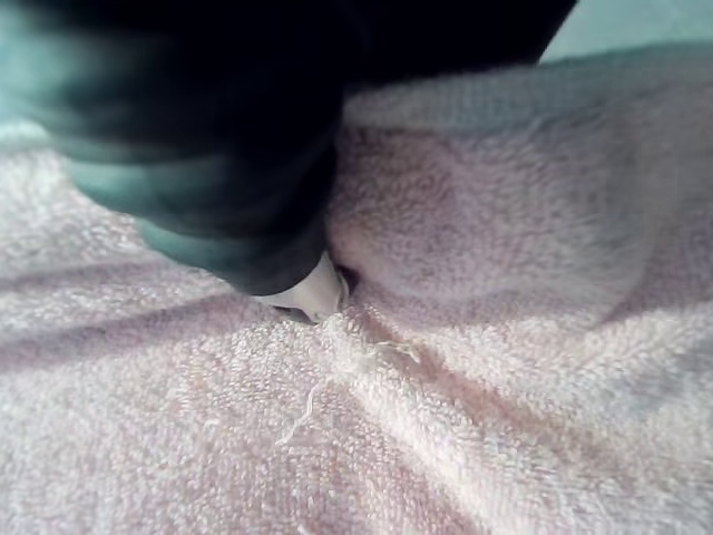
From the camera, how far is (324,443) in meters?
0.104

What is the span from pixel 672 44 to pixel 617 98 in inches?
1.13

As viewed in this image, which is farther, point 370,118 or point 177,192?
point 370,118

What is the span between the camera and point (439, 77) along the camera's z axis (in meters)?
0.079

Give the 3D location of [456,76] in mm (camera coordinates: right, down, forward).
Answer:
(28, -53, 87)

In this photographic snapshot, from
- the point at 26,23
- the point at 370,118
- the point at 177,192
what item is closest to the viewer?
the point at 26,23

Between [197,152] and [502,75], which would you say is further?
[502,75]

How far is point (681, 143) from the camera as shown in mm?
107

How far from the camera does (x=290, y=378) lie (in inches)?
4.22

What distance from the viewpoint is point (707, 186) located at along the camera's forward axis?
0.109m

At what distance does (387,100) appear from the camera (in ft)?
0.210

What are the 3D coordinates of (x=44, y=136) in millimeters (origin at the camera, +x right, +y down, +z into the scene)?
(-87, -41, 94)

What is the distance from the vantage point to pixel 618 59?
93mm

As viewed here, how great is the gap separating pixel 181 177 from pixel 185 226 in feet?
0.049

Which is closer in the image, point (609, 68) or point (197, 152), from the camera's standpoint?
point (197, 152)

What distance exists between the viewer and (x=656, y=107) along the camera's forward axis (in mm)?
99

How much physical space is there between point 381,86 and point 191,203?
4.2 cm

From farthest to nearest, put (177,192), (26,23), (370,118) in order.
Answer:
(370,118) → (177,192) → (26,23)

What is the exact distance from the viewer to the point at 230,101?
0.054 meters

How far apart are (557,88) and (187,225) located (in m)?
0.103

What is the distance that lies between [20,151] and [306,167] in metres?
0.090

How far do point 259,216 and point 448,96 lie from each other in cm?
6.1

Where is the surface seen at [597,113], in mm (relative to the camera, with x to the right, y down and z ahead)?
(73, -49, 98)
